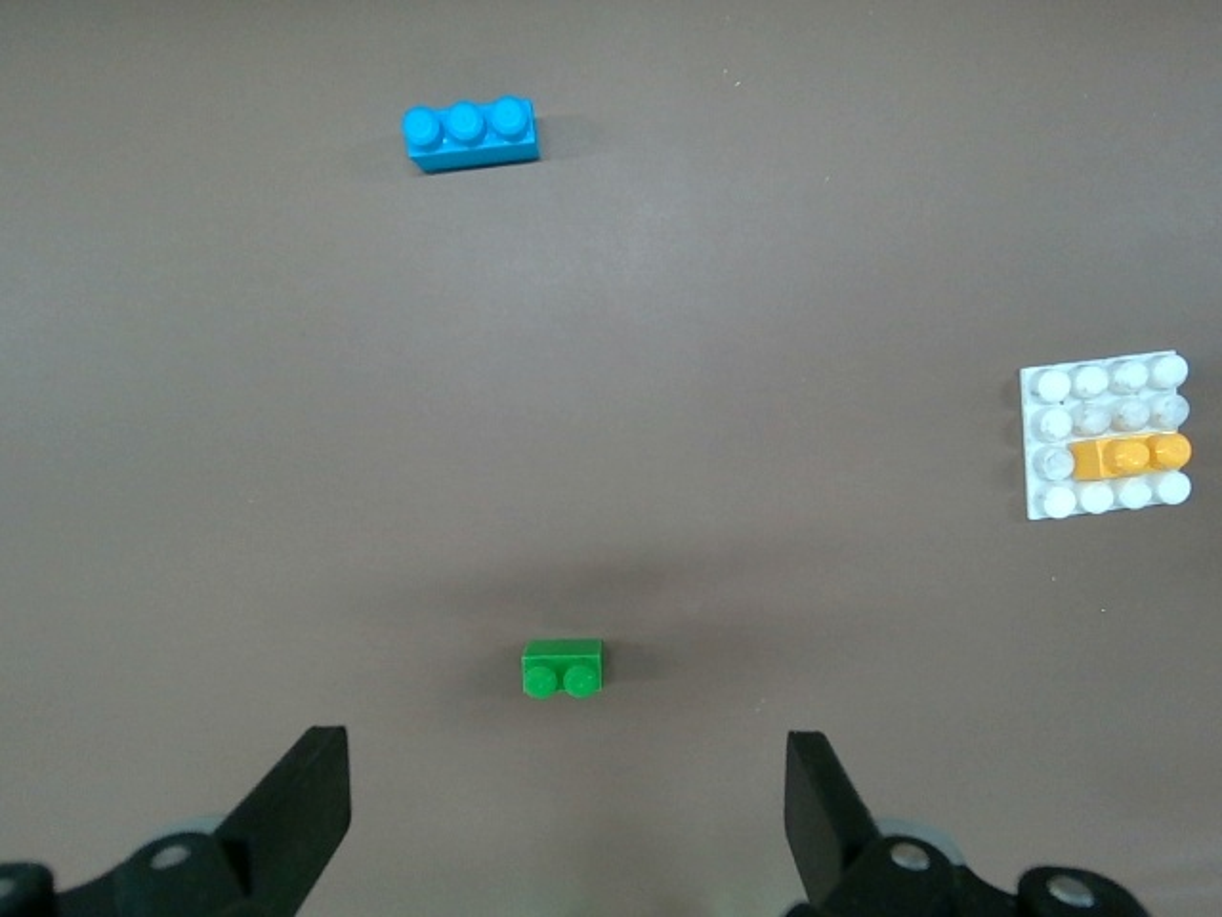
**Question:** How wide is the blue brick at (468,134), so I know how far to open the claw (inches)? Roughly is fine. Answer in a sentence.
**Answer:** To fit around the blue brick at (468,134), the fingers should spread 2 inches.

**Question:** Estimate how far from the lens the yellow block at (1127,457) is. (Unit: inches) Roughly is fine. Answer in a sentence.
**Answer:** The yellow block at (1127,457) lies at roughly 22 inches from the camera.

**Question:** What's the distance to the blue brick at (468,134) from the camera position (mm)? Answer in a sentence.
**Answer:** The camera sees the blue brick at (468,134) at a depth of 527 millimetres.

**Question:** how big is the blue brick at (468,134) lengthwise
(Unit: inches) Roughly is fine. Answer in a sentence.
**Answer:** In the real world, the longest dimension of the blue brick at (468,134) is about 4 inches.

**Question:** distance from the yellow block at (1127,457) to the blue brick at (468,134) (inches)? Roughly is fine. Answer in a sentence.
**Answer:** The yellow block at (1127,457) and the blue brick at (468,134) are 22 inches apart.

